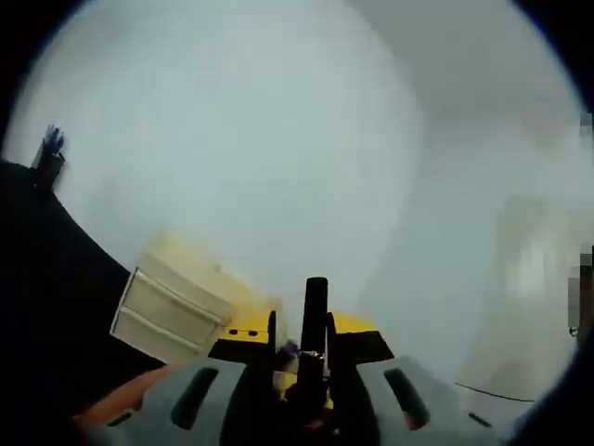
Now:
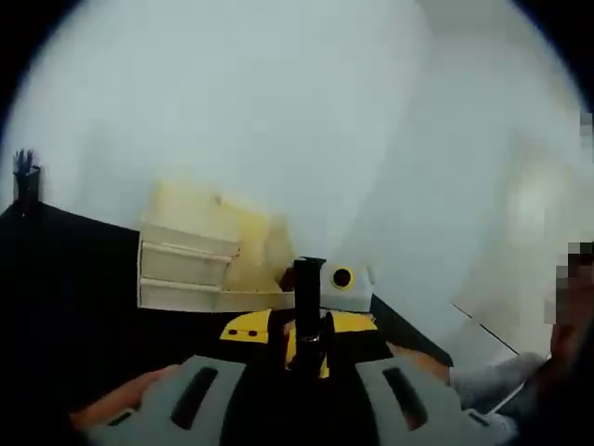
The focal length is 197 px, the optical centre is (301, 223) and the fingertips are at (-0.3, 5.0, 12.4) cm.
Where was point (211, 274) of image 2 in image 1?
[195, 330]
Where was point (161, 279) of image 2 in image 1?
[143, 315]
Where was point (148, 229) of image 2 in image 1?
[147, 259]
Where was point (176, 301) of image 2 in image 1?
[151, 345]
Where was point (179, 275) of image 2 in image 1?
[163, 318]
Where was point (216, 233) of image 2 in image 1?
[211, 289]
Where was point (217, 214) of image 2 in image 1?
[214, 277]
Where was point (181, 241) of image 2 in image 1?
[174, 283]
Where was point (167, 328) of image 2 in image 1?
[133, 366]
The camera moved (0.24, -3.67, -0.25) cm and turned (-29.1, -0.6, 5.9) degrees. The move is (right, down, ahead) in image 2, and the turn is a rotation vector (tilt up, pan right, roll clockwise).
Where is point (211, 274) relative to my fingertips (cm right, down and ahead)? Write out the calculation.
Same point in image 1: (195, 330)
Lens distortion: too large to triangulate
Estimated depth ≈ 25.1 cm
Right of the camera ≈ -12.7 cm
Down from the camera ≈ 7.2 cm
From the fingertips = (right, down, depth) − fingertips = (-12.7, 7.2, 25.1) − (-0.3, 5.0, 12.4) = (-12.4, 2.2, 12.7) cm
Is that point where the fingertips would close? no
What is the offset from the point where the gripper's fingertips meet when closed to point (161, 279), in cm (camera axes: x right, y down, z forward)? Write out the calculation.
Same point in image 1: (143, 315)
Lens distortion: too large to triangulate
Estimated depth ≈ 20.8 cm
Right of the camera ≈ -18.7 cm
Down from the camera ≈ 7.5 cm
From the fingertips = (right, down, depth) − fingertips = (-18.7, 7.5, 20.8) − (-0.3, 5.0, 12.4) = (-18.4, 2.5, 8.4) cm
Is that point where the fingertips would close? no
